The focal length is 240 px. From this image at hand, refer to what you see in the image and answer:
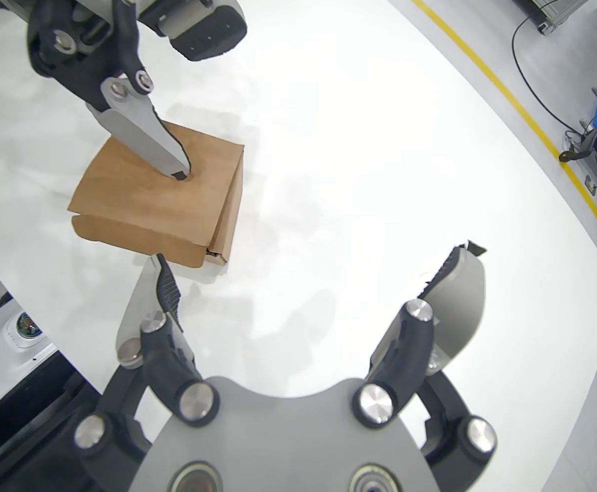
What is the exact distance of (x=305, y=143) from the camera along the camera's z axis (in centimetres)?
26.9

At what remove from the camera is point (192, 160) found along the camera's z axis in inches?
5.96

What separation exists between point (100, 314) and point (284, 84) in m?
0.30

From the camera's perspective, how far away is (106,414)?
6.6 cm

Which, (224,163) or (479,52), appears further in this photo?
(479,52)

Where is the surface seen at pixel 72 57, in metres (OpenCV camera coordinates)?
(-0.094, -0.078, 0.086)

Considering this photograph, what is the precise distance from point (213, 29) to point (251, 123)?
106 millimetres

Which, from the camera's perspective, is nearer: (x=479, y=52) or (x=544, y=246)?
(x=544, y=246)

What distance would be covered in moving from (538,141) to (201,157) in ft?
6.95

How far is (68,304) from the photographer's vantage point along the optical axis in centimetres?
19.6

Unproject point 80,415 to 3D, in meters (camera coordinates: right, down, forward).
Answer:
(-0.409, 0.321, 0.413)

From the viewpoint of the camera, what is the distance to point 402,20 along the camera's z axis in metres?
0.33

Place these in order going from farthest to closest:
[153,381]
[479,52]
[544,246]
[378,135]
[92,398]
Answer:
[479,52] → [92,398] → [544,246] → [378,135] → [153,381]

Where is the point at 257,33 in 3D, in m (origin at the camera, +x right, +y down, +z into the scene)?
(-0.051, -0.262, 0.275)

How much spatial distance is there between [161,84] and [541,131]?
219.7 cm

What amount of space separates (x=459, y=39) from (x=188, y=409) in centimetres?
218.3

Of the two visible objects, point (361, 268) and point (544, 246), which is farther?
point (544, 246)

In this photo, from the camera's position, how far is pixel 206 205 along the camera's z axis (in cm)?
14.4

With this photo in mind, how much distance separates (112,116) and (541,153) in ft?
7.01

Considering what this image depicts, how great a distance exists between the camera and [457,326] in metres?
0.09

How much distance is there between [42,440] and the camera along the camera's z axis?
0.38 m

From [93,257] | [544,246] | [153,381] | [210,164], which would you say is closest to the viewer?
[153,381]

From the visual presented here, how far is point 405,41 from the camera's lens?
1.074ft
